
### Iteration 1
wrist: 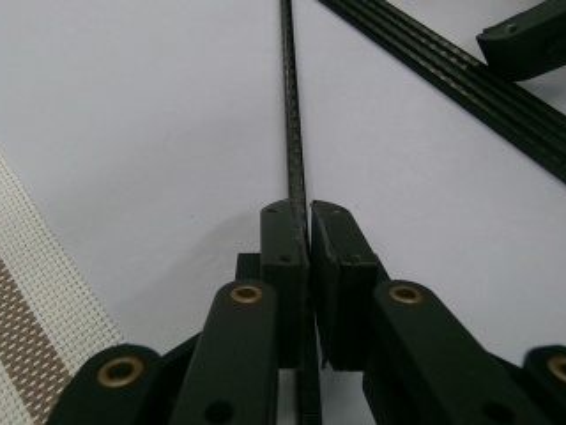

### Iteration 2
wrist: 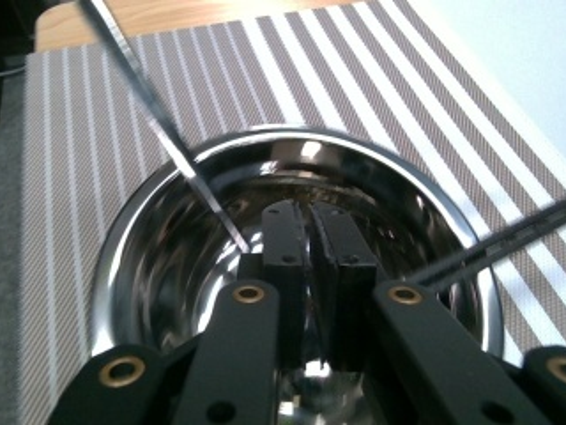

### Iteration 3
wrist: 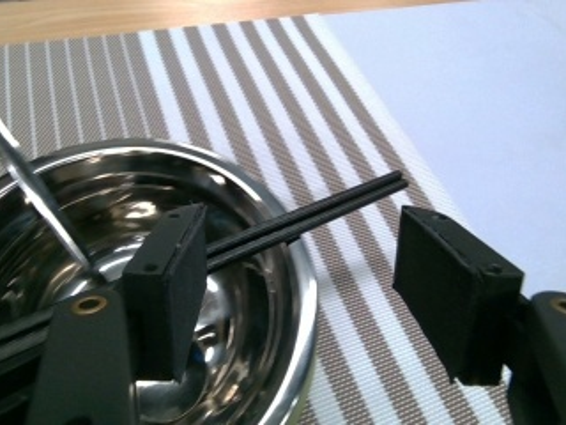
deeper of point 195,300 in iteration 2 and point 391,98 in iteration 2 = point 391,98 in iteration 2
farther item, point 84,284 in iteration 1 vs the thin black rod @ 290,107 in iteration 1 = thin black rod @ 290,107 in iteration 1
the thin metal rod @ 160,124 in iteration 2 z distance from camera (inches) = 5.8
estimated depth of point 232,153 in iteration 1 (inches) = 5.1
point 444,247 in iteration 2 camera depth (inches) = 5.8
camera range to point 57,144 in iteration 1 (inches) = 5.0
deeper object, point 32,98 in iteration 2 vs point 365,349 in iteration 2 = point 32,98 in iteration 2
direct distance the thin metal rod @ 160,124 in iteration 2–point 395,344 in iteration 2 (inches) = 4.7
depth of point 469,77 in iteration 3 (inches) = 12.2
